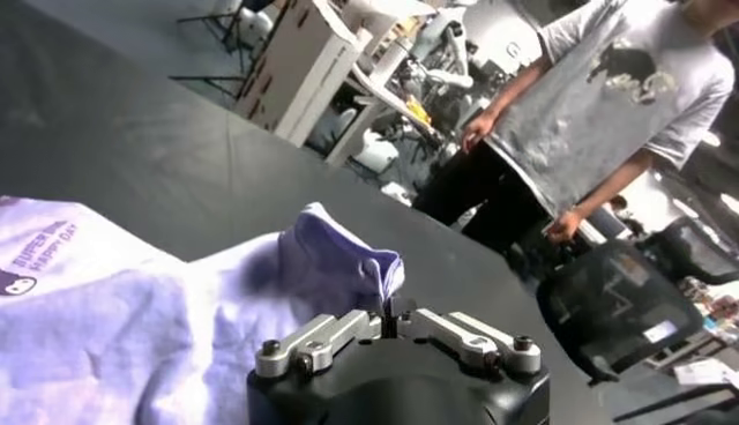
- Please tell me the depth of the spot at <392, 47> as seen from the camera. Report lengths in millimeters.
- Depth: 1335 millimeters.
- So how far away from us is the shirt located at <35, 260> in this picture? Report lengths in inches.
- Maybe 9.0 inches.
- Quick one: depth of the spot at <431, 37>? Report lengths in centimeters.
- Close to 275.8 centimeters.
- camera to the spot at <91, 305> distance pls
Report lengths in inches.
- The spot at <91, 305> sits about 8.8 inches away.
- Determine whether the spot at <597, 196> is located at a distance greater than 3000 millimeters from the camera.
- no
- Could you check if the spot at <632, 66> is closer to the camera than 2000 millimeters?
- yes
